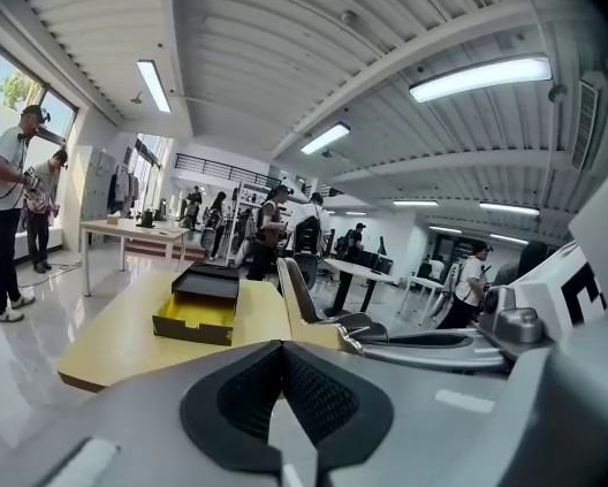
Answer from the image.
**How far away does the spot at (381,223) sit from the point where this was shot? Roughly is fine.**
14.9 m

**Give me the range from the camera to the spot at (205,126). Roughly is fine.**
8.2 m

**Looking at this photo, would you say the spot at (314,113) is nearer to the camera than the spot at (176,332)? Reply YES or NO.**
NO

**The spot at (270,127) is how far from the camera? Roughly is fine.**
8.4 m

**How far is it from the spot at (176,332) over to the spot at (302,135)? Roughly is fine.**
9.9 m

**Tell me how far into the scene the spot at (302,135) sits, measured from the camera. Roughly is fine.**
8.5 m

